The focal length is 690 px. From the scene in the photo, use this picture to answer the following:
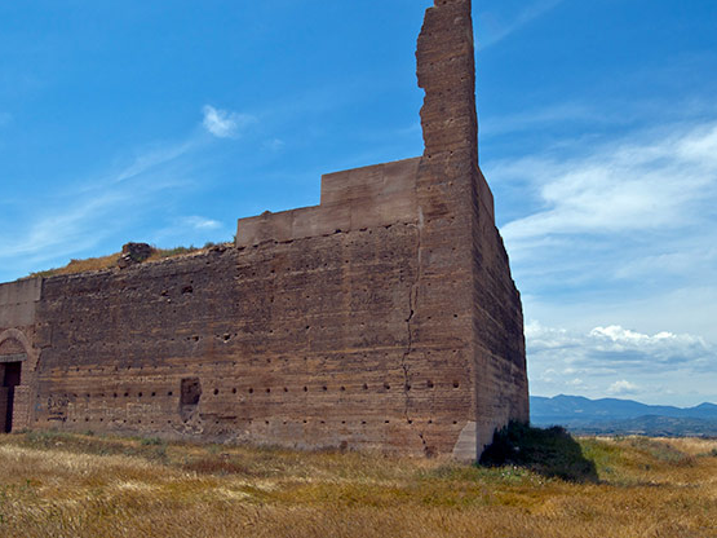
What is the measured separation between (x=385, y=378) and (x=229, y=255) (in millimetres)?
5916

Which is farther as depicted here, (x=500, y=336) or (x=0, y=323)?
(x=0, y=323)

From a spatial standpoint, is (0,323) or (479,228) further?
(0,323)

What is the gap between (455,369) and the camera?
48.4 feet

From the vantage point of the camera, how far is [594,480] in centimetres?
1425

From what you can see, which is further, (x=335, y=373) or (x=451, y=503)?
(x=335, y=373)

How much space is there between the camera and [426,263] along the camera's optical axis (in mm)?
15590

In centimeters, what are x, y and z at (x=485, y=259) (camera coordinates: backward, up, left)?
(-1687, 24, -309)

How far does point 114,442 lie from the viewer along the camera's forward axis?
17298 mm

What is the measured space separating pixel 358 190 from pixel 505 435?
23.3 ft

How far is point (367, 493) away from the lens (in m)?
10.4

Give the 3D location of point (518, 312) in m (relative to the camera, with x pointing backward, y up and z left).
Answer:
(-22.73, -1.43, -5.28)

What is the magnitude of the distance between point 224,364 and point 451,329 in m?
6.43

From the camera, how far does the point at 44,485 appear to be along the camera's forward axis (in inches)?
385

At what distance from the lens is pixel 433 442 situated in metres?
14.6

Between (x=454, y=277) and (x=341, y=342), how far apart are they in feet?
10.2

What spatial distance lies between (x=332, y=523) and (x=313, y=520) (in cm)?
29

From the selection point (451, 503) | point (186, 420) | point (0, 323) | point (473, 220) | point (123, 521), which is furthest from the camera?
point (0, 323)

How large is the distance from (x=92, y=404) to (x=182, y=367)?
3557 mm

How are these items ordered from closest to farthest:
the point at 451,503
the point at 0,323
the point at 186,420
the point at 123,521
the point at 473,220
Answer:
1. the point at 123,521
2. the point at 451,503
3. the point at 473,220
4. the point at 186,420
5. the point at 0,323

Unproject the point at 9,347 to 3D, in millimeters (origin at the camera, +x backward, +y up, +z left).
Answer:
(-22742, -2553, 11381)

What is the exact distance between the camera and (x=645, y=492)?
1158cm

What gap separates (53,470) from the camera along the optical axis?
1137 centimetres
